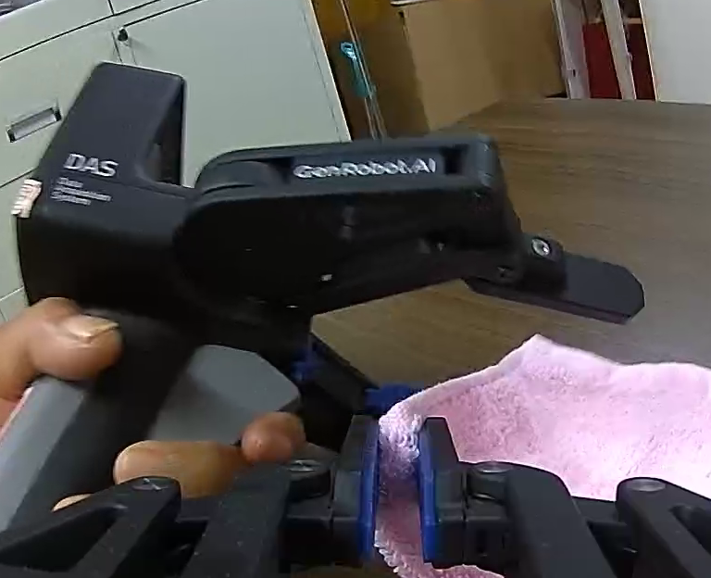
(1) whats closer to the camera the surface at (132, 16) or the surface at (561, 166)
Answer in a sentence.
Solution: Looking at the surface at (132, 16) and the surface at (561, 166), what sits nearer the lens is the surface at (561, 166).
(2) The surface at (611, 130) — depth? In mm, please. Answer in a sentence.
Solution: The surface at (611, 130) appears at a camera distance of 582 millimetres.
(3) depth check: the surface at (558, 181) beyond the surface at (340, 207)? Write 1 for yes and 0 for no.
Solution: 1
